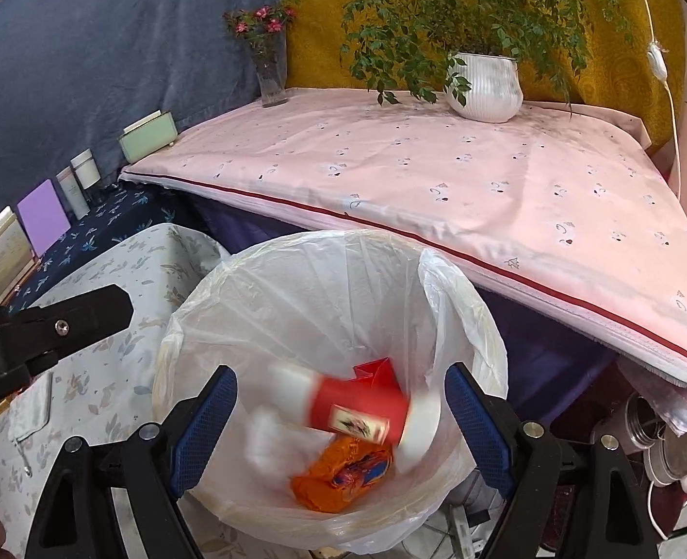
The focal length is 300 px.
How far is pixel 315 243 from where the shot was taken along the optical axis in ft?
0.924

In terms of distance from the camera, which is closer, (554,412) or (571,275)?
(571,275)

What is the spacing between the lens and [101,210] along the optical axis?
0.710 metres

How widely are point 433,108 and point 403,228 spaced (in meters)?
0.489

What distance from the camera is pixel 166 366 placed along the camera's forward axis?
19.0 centimetres

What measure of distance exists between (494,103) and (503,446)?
0.558m

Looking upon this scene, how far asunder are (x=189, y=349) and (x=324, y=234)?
158mm

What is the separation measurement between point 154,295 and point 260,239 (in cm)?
44.9

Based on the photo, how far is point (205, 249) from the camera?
47.8cm

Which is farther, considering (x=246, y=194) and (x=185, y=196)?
(x=185, y=196)

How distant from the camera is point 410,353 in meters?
0.300

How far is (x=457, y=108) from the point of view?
0.484 m

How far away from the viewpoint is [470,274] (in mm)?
216

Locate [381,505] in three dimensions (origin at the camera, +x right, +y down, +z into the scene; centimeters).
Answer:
(1.8, 10.6, 11.2)

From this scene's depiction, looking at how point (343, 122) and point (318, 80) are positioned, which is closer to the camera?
point (343, 122)

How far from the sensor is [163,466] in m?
0.057

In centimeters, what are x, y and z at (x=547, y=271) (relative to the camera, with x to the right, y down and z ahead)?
(14.5, -0.7, 17.9)

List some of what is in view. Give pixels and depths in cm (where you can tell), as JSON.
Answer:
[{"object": "white liner", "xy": [301, 279], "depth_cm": 30.3}, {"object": "folded red carton", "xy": [378, 367], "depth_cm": 34.5}, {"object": "blurred red-and-white container", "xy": [354, 408]}, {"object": "crumpled orange wrapper", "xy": [339, 478], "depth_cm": 26.1}]
